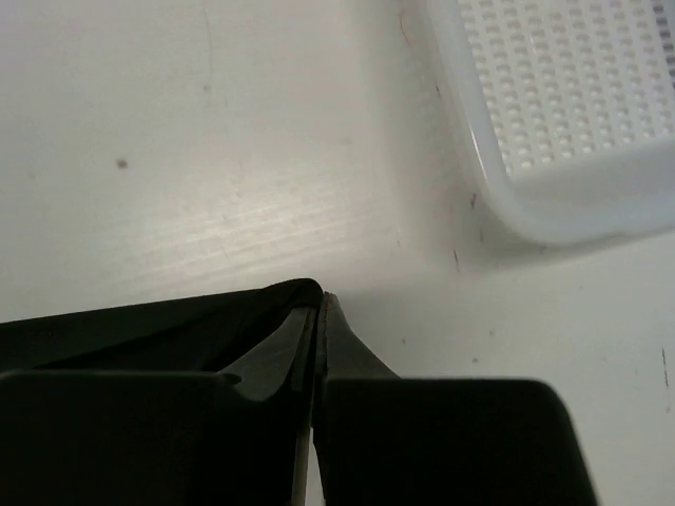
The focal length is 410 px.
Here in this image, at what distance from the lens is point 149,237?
26.3 centimetres

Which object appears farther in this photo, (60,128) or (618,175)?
(618,175)

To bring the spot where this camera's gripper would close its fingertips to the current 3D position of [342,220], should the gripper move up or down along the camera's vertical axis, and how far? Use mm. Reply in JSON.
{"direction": "up", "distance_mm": 42}

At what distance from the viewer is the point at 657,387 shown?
29.5 centimetres

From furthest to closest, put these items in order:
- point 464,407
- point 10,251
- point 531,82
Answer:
point 531,82, point 10,251, point 464,407

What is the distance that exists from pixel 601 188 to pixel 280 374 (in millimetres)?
303

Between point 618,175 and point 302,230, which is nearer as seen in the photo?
point 302,230

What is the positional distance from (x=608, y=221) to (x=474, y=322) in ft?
0.385

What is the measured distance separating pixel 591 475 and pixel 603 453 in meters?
0.018

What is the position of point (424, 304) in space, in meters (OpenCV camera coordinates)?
(0.059, 0.030, 0.280)

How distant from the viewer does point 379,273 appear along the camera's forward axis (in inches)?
10.92

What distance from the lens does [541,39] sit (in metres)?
0.292

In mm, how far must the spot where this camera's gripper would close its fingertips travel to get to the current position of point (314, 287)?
117

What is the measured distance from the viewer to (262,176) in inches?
10.68

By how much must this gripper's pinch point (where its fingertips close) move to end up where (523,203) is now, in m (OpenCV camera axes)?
(0.088, -0.041, 0.032)

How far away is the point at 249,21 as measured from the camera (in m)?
0.274

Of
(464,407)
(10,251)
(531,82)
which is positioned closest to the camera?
(464,407)

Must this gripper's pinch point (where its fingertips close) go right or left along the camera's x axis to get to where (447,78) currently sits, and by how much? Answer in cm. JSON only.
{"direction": "right", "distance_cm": 5.6}

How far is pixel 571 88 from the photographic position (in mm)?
293

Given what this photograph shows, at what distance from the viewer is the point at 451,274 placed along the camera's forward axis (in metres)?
0.282

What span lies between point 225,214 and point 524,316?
21.6 centimetres

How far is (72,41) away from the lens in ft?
0.860

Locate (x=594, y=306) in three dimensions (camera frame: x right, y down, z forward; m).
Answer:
(0.183, 0.033, 0.292)

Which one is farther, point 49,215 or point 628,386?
point 628,386

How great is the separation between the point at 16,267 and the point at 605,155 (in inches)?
15.86

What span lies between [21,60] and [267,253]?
19.7 centimetres

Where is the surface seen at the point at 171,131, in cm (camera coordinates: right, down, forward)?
(-10.8, -8.3, 26.7)
